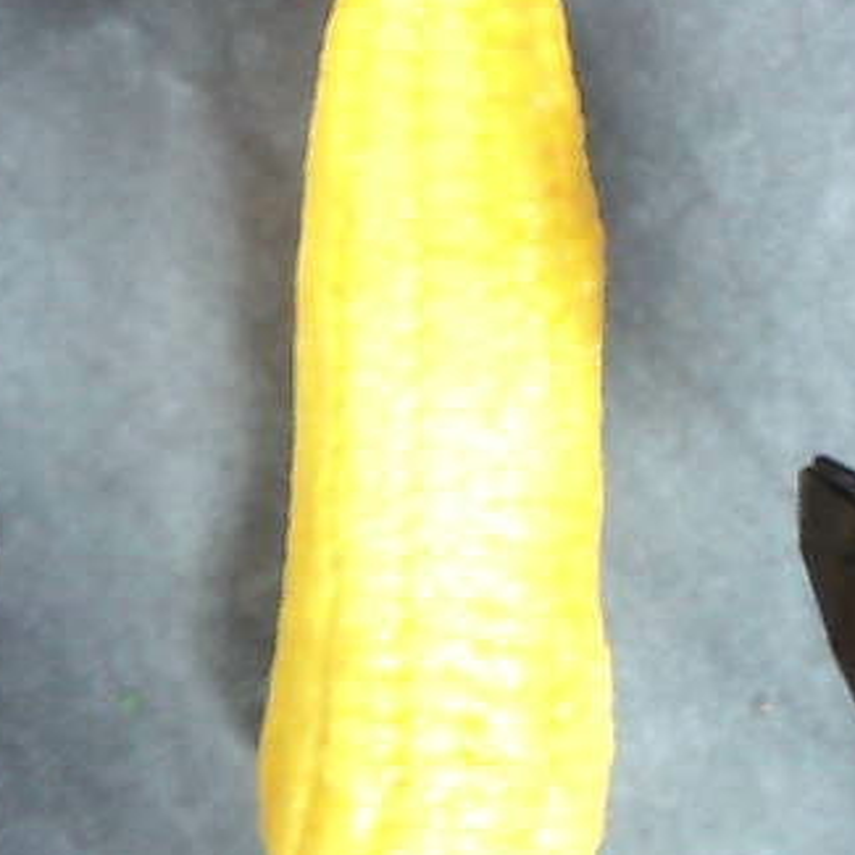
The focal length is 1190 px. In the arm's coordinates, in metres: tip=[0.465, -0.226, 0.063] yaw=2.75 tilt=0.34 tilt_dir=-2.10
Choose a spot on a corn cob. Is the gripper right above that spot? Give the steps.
Corn cob: pixel (448, 422)
Going straight down, the gripper lands at: (395, 477)
Error right in the image ≈ 0.007 m
Error up in the image ≈ 0.007 m
Image right, in the arm's axes = (cos(yaw), sin(yaw)) = (cos(2.75), sin(2.75)) = (-0.924, 0.382)
Image up, in the arm's axes = (-sin(yaw), cos(yaw)) = (-0.382, -0.924)
Move = error right × image right + error up × image up = 0.007 × (-0.924, 0.382) + 0.007 × (-0.382, -0.924) = (-0.009, -0.004) m
Target = tip + move = (0.465, -0.226) + (-0.009, -0.004) = (0.456, -0.230) m
Distance to move = √((-0.009)² + (-0.004)²) = 0.010 m
Lined up (within 0.02 m)? 0.010 < 0.02, so yes
